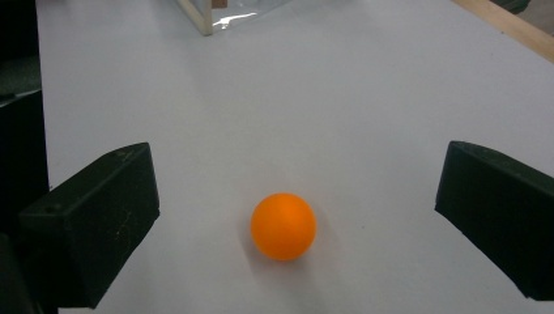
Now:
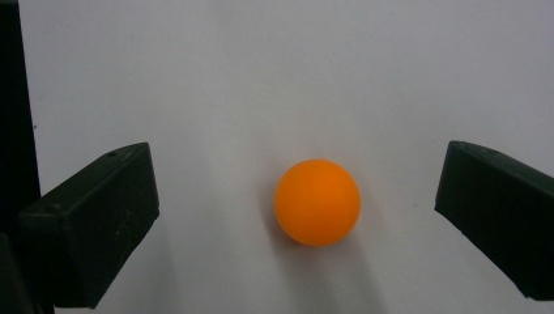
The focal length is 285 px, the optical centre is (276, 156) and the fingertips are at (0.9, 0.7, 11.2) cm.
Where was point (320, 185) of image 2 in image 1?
[284, 208]
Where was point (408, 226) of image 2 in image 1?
[359, 244]
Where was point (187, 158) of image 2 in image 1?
[176, 202]
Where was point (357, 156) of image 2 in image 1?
[315, 192]
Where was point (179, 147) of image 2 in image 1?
[170, 193]
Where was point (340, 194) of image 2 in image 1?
[299, 214]
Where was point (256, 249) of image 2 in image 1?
[237, 270]
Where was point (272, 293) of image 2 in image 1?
[251, 306]
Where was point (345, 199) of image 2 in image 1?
[303, 218]
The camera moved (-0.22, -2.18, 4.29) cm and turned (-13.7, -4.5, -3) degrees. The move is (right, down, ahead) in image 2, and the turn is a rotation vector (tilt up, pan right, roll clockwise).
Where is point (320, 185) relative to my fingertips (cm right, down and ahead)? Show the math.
Same point in image 1: (284, 208)
Lens distortion: small
Without the rotation = (284, 208) rotated by (13.7, 4.5, 3) degrees = (305, 140)
Disparity in y = 140 - 185 = -45 px
Pixels from centre = 140 - 156 = -16 px
Depth = (focal length * move down - pixels from centre * move ahead) / disparity = (285 * (-2.18) - (-16) * 4.29) / (-45) = (-621.3 - (-68.64)) / (-45) = -552.66 / (-45) = 12.3 cm
Right of the camera = (x - centre x) * depth / focal length = (320 - 276) * 12.3 / 285 = 1.9 cm
Down from the camera = (y - centre y) * depth / focal length = (185 - 156) * 12.3 / 285 = 1.3 cm
From the fingertips = (right, down, depth) - fingertips = (1.9, 1.3, 12.3) - (0.9, 0.7, 11.2) = (1.0, 0.6, 1.1) cm
Between the fingers? maybe
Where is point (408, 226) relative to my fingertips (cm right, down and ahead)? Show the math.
Same point in image 1: (359, 244)
Lens distortion: small
Without the rotation = (359, 244) rotated by (13.7, 4.5, 3) degrees = (377, 179)
Disparity in y = 179 - 226 = -47 px
Pixels from centre = 179 - 156 = 23 px
Depth = (focal length * move down - pixels from centre * move ahead) / disparity = (285 * (-2.18) - 23 * 4.29) / (-47) = (-621.3 - 98.67) / (-47) = -719.97 / (-47) = 15.3 cm
Right of the camera = (x - centre x) * depth / focal length = (408 - 276) * 15.3 / 285 = 7.1 cm
Down from the camera = (y - centre y) * depth / focal length = (226 - 156) * 15.3 / 285 = 3.8 cm
From the fingertips = (right, down, depth) - fingertips = (7.1, 3.8, 15.3) - (0.9, 0.7, 11.2) = (6.2, 3.1, 4.1) cm
Between the fingers? no
